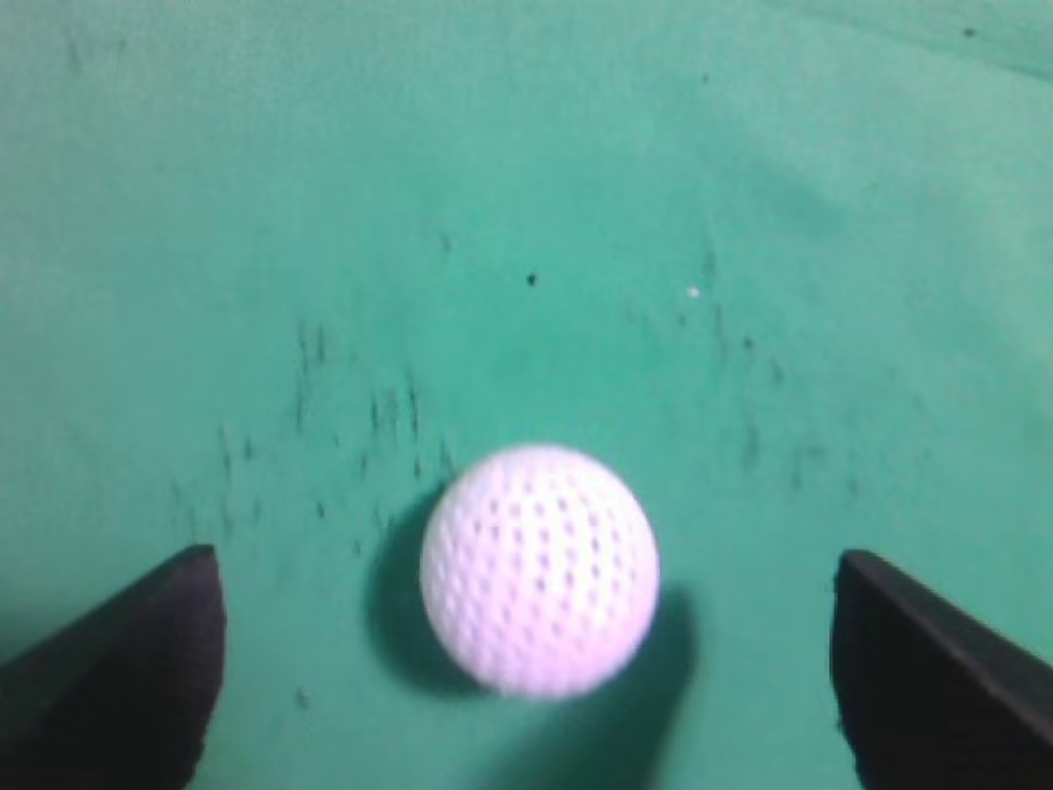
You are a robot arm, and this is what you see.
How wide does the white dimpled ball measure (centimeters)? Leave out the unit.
3.9
